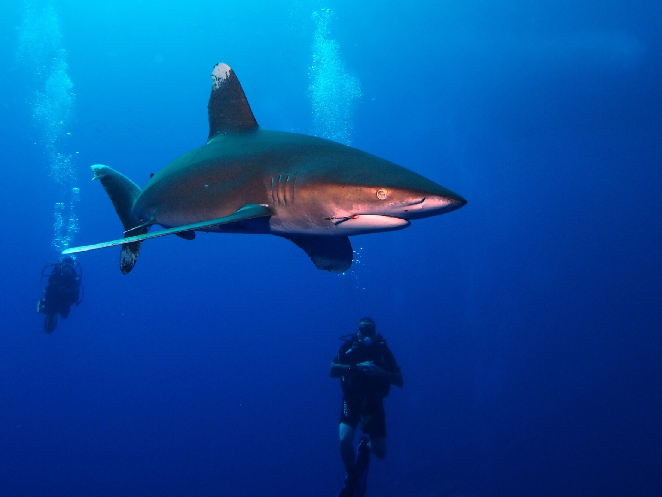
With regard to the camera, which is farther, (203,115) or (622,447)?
(203,115)

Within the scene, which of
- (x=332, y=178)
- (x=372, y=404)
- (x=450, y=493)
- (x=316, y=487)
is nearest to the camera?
(x=332, y=178)

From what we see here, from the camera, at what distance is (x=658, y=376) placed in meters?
32.4

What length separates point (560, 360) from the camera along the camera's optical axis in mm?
36230

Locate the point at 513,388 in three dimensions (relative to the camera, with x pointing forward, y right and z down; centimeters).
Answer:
(3755, 1671, 1306)

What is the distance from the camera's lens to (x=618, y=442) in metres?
25.3

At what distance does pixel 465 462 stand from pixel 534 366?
52.3 ft

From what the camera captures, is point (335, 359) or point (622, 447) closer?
point (335, 359)

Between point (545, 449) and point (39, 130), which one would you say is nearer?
point (545, 449)

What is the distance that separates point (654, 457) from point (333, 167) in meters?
33.0

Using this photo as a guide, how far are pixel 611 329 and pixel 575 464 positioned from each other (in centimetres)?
1531

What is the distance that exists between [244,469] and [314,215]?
32414 mm

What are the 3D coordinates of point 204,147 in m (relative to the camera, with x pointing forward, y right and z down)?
(2.75, -0.96, -0.75)

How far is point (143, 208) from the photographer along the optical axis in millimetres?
2838

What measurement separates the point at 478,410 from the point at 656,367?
14.0 m

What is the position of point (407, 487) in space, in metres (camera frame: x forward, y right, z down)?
(21.69, 4.06, 13.17)

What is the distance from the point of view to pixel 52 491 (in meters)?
23.7

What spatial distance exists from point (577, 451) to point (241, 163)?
30831 millimetres

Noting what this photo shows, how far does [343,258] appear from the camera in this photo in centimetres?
281

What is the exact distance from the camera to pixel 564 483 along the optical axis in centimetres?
2272

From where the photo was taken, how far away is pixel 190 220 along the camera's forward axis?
235 cm

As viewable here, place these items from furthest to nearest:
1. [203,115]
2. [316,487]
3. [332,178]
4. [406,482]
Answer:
[203,115] > [316,487] > [406,482] > [332,178]

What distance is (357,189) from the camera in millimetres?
1740
